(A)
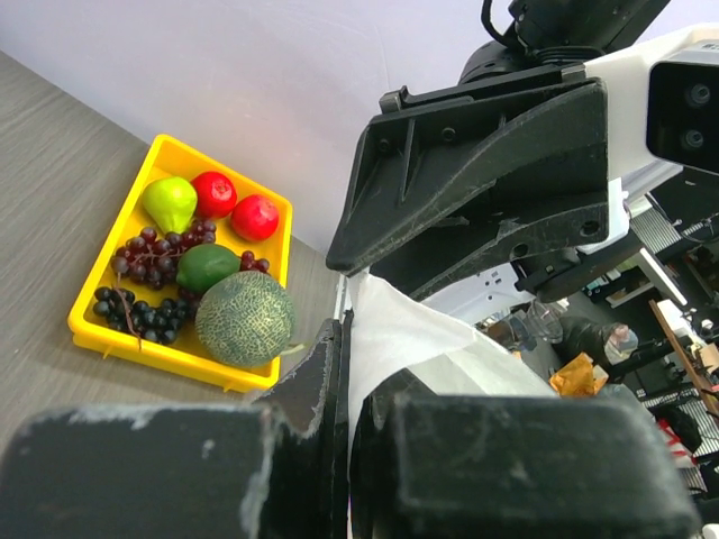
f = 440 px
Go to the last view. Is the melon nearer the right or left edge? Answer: Left
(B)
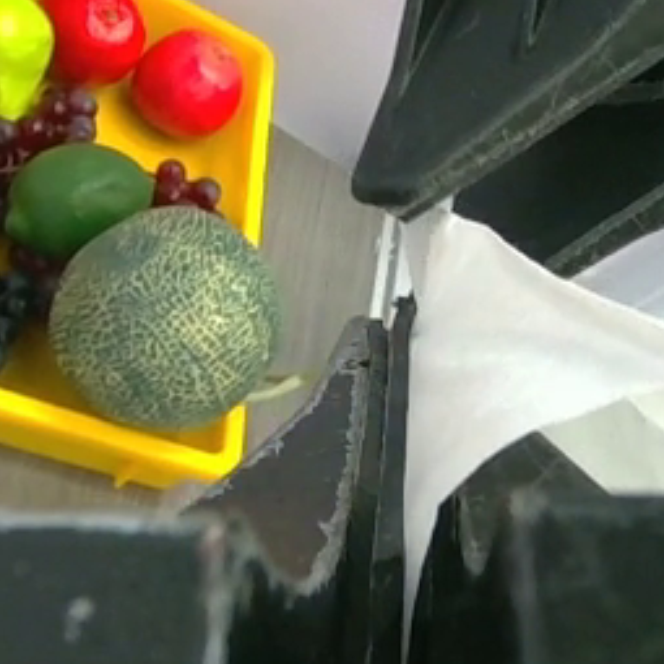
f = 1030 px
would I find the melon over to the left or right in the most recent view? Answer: Left
